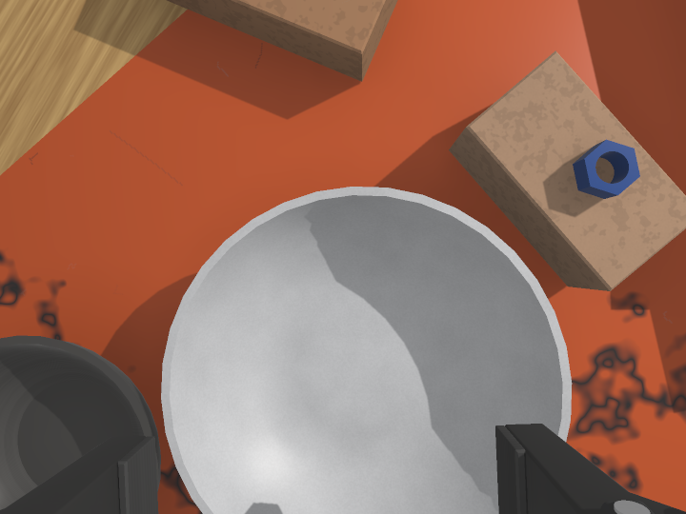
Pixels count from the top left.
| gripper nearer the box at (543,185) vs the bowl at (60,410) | the box |
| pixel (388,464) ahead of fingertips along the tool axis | 7 centimeters |
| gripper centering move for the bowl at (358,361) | 1 centimeter right and 1 centimeter up |
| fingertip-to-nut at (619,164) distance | 13 centimeters |
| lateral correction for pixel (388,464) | right |
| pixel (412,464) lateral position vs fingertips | 3 centimeters right |
